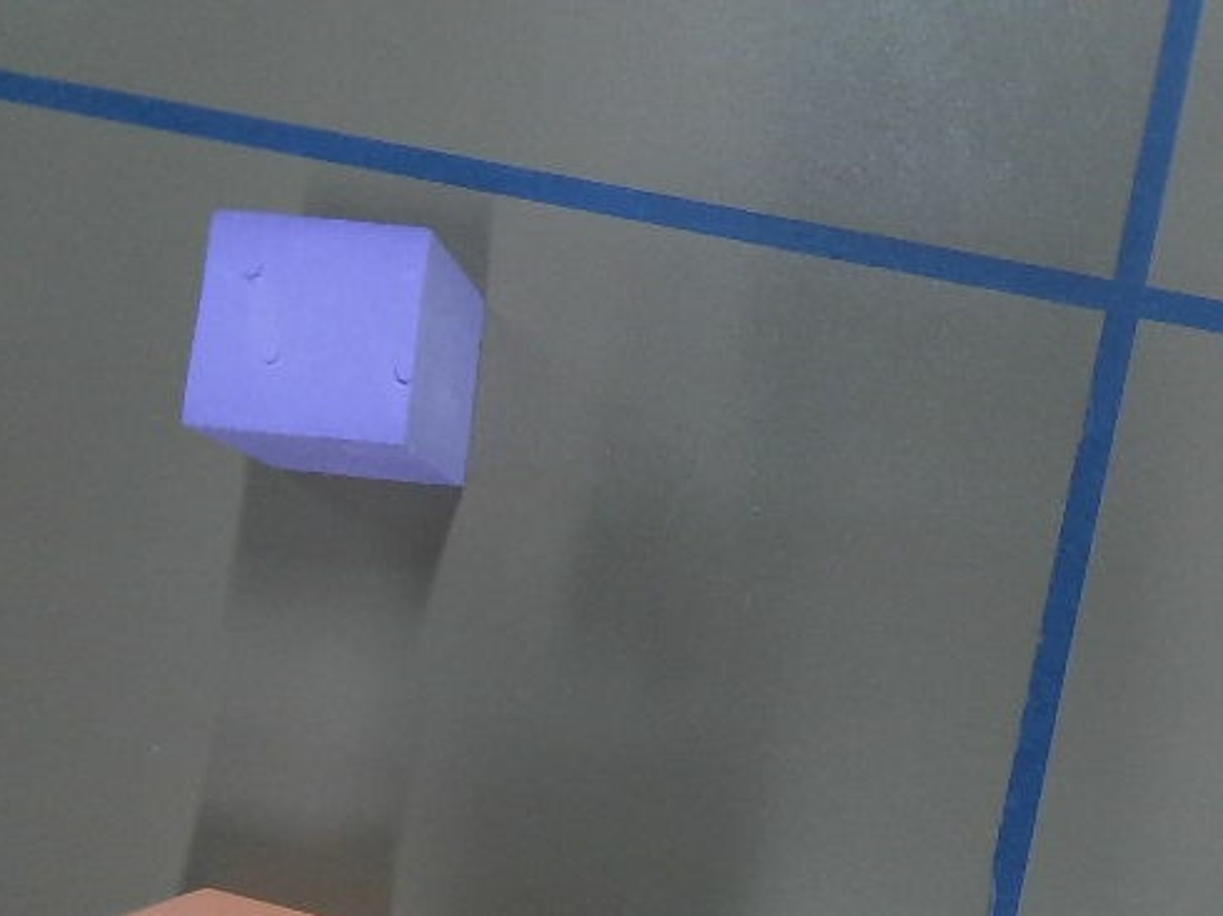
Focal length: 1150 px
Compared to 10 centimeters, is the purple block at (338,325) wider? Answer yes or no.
no
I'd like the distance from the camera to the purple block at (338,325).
Looks like 310 millimeters.
